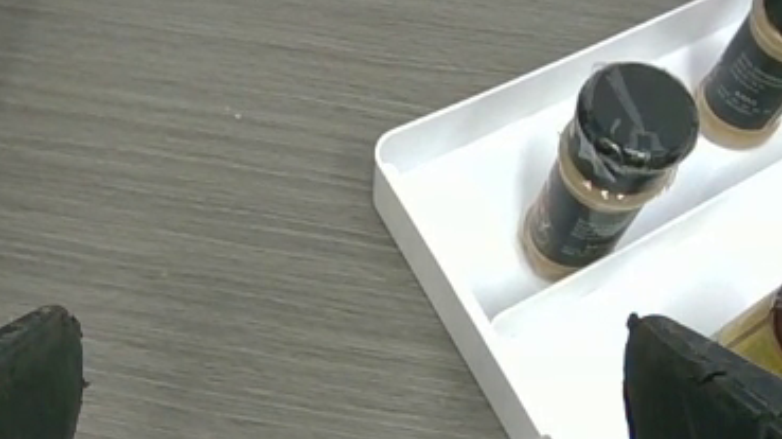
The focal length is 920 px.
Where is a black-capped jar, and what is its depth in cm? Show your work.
Location: (632, 130)
Opposite edges: (557, 152), (656, 196)
Apparent size = √((656 − 557)² + (196 − 152)²) = 108 px
Physical size ≈ 3.7 cm
Distance from the camera = focal length × physical size ÷ apparent size = 920 × 3.7 ÷ 108 = 31.5 cm
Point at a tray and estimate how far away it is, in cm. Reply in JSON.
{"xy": [761, 208], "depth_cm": 40.5}
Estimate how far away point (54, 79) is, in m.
0.426
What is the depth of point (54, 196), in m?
0.401
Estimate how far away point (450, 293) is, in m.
0.349
